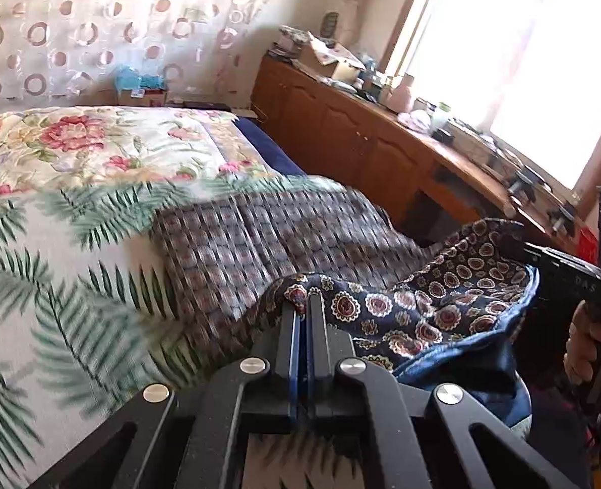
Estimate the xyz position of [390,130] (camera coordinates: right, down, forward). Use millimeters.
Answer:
(411, -516, 1316)

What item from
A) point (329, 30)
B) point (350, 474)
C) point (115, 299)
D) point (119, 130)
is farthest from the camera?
point (329, 30)

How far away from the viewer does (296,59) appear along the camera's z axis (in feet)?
5.584

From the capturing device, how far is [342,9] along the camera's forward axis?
66.26 inches

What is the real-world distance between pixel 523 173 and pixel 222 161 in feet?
4.116

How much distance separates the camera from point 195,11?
4.601 feet

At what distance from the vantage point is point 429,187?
1229mm

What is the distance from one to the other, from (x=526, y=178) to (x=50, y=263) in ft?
4.820

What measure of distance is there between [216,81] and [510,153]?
5.987 feet

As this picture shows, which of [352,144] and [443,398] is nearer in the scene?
[443,398]

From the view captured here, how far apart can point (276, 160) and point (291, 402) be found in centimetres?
112.8

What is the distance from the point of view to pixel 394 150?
4.328 feet

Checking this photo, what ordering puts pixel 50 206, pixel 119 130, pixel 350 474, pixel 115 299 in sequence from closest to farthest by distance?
pixel 350 474
pixel 115 299
pixel 50 206
pixel 119 130

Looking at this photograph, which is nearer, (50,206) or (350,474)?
(350,474)

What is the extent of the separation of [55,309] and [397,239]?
1.168 ft

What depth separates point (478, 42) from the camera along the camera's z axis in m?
1.255

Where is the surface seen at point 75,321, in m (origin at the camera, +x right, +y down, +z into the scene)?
(-0.165, 0.059, 0.181)

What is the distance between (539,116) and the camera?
3.661 ft

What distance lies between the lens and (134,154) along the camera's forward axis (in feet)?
2.787

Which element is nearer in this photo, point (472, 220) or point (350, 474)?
point (350, 474)

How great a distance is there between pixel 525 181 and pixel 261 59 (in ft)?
5.935

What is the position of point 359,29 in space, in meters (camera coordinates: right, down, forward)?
(0.393, -1.433, 1.700)

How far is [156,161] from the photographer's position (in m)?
0.856
